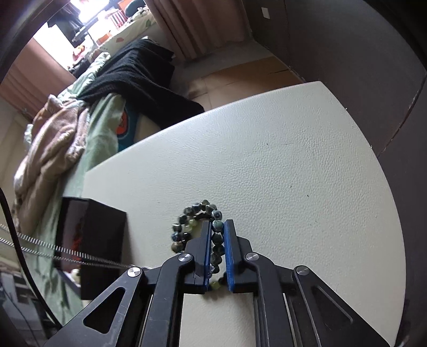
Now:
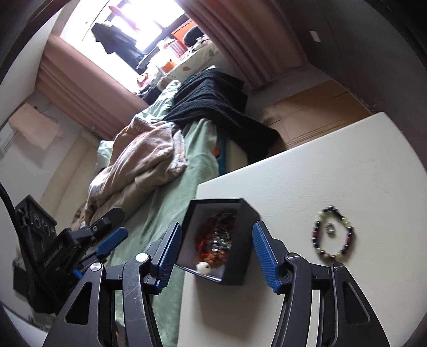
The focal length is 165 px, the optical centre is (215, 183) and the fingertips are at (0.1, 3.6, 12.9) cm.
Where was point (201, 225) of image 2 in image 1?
[77, 223]
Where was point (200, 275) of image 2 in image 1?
[74, 282]
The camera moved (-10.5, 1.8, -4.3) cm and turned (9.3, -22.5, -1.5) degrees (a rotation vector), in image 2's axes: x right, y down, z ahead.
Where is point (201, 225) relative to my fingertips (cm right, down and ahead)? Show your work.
Match in image 1: (77, 223)
Lens distortion: too large to triangulate
Depth by eye ≈ 27.7 cm
Right of the camera ≈ -2.5 cm
Down from the camera ≈ 7.3 cm
Offset = (right, down, depth) - fingertips = (-2.5, 7.3, 27.7) - (0.1, 3.6, 12.9) = (-2.6, 3.7, 14.8) cm
Would closing now pinch that exact spot? no
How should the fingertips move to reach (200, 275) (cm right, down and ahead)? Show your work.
Match in image 1: (74, 282)
Lens distortion: too large to triangulate
Depth by eye ≈ 18.2 cm
Right of the camera ≈ -2.0 cm
Down from the camera ≈ 11.4 cm
Offset = (right, down, depth) - fingertips = (-2.0, 11.4, 18.2) - (0.1, 3.6, 12.9) = (-2.1, 7.8, 5.3) cm
Would closing now pinch that exact spot? no
